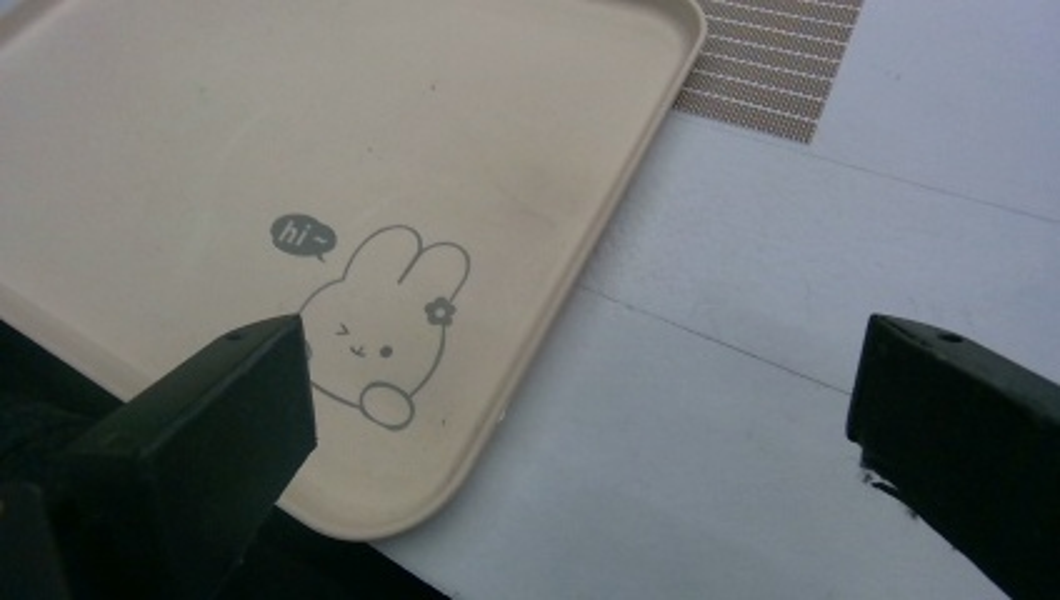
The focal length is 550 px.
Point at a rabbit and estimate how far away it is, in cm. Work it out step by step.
Position in the image: (376, 313)
Edges: (339, 400), (419, 234)
Apparent span = √((419 - 339)² + (400 - 234)²) = 184 px
True span ≈ 7.1 cm
Depth = focal length · true span / apparent span = 550 · 7.1 / 184 = 21.2 cm
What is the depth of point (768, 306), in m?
0.190
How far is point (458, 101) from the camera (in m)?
0.251
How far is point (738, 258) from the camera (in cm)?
19.9
